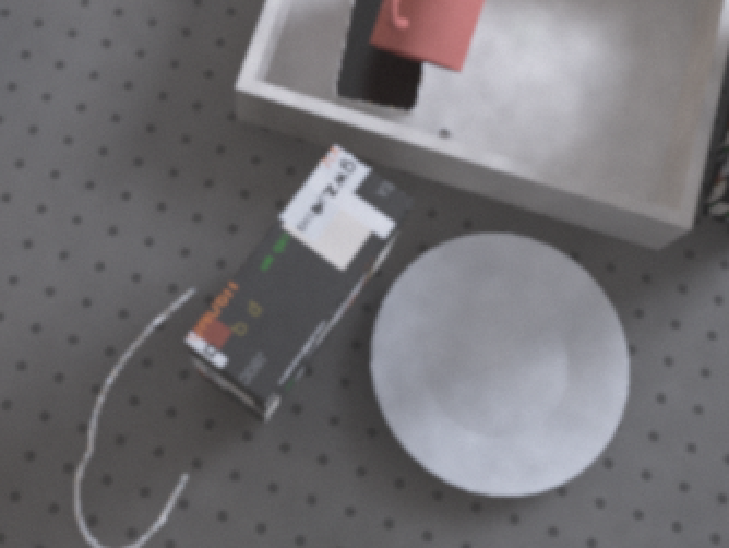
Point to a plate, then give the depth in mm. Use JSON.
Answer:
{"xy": [500, 365], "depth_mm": 917}

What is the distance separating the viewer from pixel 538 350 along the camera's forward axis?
92.2 cm

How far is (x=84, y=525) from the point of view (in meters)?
0.863

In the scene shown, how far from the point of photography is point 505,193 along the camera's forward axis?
925 mm

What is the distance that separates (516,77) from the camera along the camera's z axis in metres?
0.969

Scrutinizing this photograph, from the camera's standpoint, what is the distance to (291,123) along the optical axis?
91.1cm
